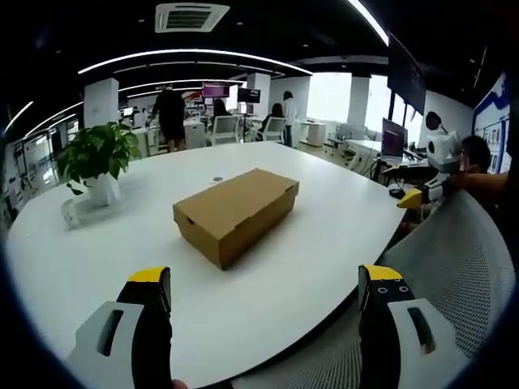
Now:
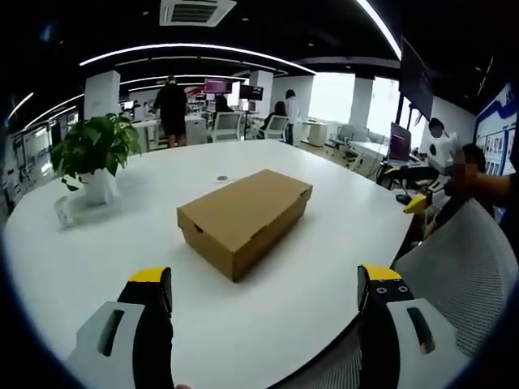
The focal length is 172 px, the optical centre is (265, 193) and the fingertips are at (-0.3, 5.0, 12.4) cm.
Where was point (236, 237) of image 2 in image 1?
[222, 227]
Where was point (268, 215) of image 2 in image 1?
[254, 208]
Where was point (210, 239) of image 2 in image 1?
[200, 230]
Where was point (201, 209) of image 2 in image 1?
[194, 204]
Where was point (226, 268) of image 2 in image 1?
[215, 257]
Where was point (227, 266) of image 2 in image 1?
[215, 254]
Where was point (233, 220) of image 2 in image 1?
[221, 212]
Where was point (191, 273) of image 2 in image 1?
[186, 265]
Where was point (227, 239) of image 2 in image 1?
[214, 229]
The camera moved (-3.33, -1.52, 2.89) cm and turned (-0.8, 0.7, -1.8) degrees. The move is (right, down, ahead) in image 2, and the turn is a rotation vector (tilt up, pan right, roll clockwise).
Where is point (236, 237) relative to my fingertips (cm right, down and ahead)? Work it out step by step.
Match in image 1: (222, 227)
Lens distortion: small
With the camera's turn undone = (222, 227) rotated by (0.8, -0.7, 1.8) degrees = (219, 223)
Parallax in x = 219 − 236 = -17 px
Pixels from centre = 219 − 265 = -46 px
Depth = (focal length × move right − pixels from centre × move ahead) / parallax = (172 × (-3.33) − (-46) × 2.89) / (-17) = (-572.76 − (-132.94)) / (-17) = -439.82 / (-17) = 25.9 cm
Right of the camera ≈ -4.5 cm
Down from the camera ≈ 6.8 cm
Offset = (right, down, depth) − fingertips = (-4.5, 6.8, 25.9) − (-0.3, 5.0, 12.4) = (-4.2, 1.8, 13.5) cm
Would closing now pinch that exact spot? no
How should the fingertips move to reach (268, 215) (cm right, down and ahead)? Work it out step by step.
Match in image 1: (254, 208)
Lens distortion: small
With the camera's turn undone = (254, 208) rotated by (0.8, -0.7, 1.8) degrees = (251, 205)
Parallax in x = 251 − 268 = -17 px
Pixels from centre = 251 − 265 = -14 px
Depth = (focal length × move right − pixels from centre × move ahead) / parallax = (172 × (-3.33) − (-14) × 2.89) / (-17) = (-572.76 − (-40.46)) / (-17) = -532.3 / (-17) = 31.3 cm
Right of the camera = (x − centre x) × depth / focal length = (268 − 265) × 31.3 / 172 = 0.5 cm
Down from the camera = (y − centre y) × depth / focal length = (215 − 193) × 31.3 / 172 = 4.0 cm
Offset = (right, down, depth) − fingertips = (0.5, 4.0, 31.3) − (-0.3, 5.0, 12.4) = (0.8, -1.0, 18.9) cm
Would closing now pinch that exact spot? no
